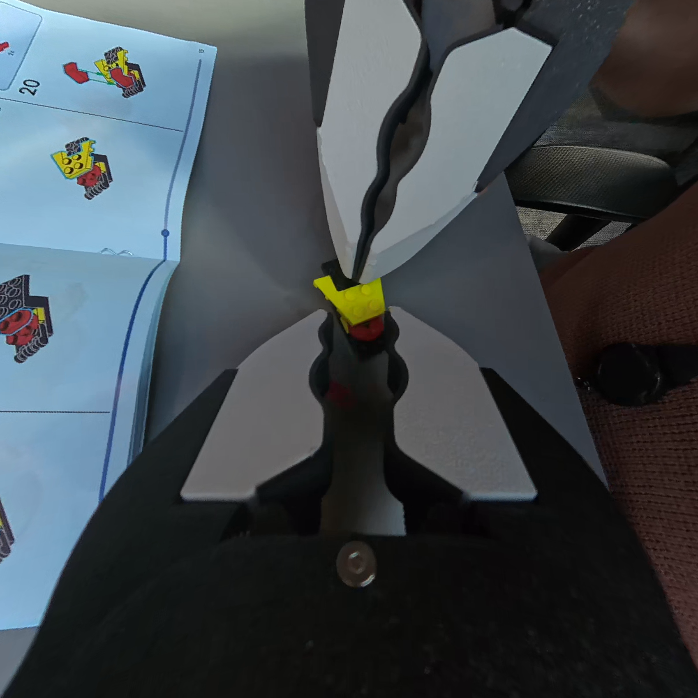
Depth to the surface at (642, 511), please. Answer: 154 millimeters
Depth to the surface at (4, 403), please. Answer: 111 millimeters
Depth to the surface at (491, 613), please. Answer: 45 millimeters
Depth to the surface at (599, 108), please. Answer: 1351 millimeters
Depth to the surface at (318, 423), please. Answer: 78 millimeters
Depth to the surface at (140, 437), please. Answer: 124 millimeters
